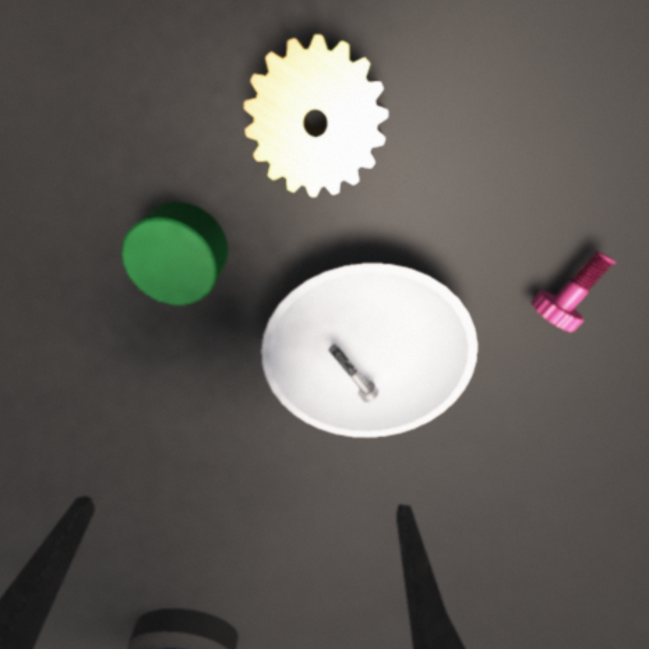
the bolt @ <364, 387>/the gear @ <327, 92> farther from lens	The bolt
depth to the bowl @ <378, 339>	18.3cm
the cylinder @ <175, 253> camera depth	14.7cm
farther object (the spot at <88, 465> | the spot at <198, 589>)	The spot at <198, 589>
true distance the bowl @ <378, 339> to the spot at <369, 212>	5.5cm
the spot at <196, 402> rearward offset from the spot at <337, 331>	3.1cm
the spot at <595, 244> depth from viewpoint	16.1cm
